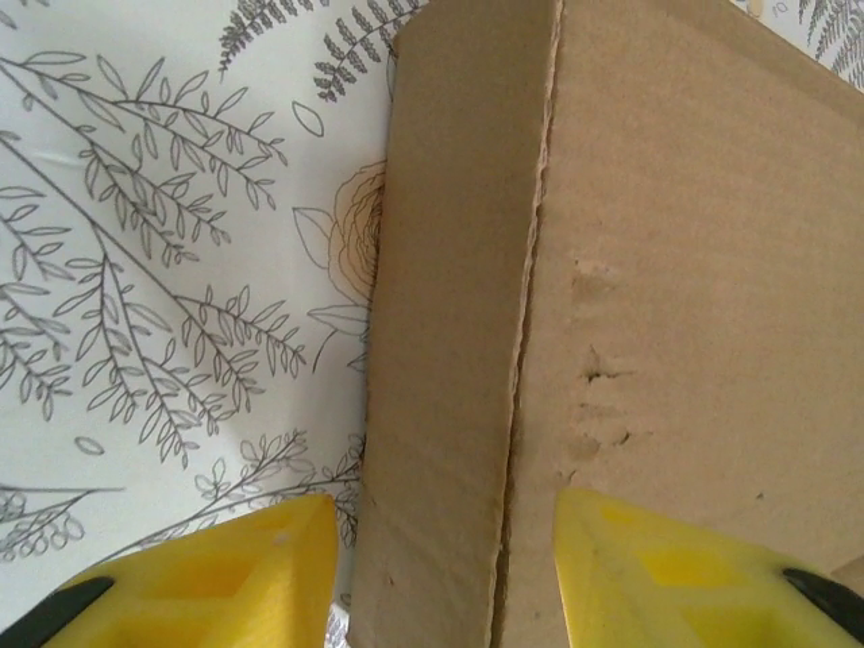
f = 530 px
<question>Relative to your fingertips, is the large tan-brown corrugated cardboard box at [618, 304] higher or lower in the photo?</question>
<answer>higher</answer>
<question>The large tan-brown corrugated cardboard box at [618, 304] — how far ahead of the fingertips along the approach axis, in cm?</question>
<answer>around 3.3 centimeters</answer>
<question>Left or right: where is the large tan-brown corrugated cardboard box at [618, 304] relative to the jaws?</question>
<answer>right</answer>
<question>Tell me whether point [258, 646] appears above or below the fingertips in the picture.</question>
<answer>below</answer>
